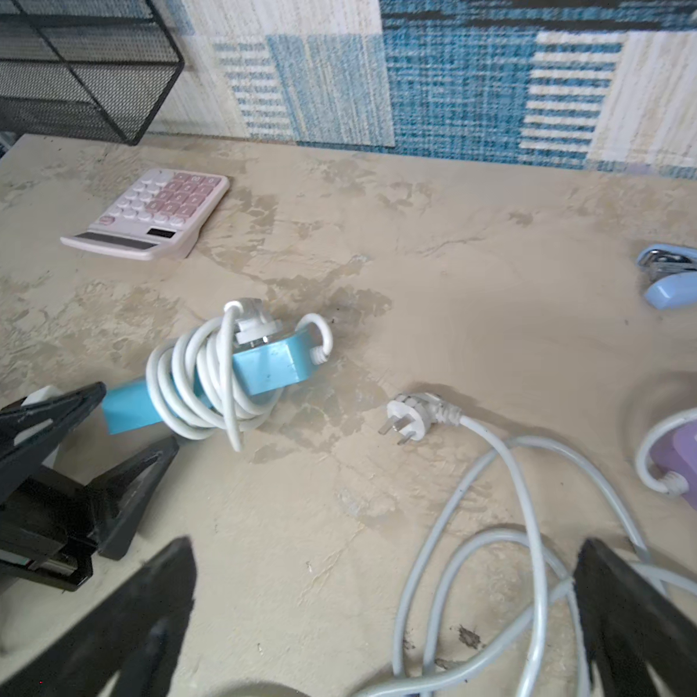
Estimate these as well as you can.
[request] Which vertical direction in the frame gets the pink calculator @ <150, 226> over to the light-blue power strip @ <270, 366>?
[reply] Down
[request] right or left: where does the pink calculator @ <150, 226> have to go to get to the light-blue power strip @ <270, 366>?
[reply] Right
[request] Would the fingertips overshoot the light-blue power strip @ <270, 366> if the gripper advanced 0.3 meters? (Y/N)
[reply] Y
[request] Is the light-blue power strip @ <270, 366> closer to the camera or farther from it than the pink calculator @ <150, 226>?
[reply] Closer
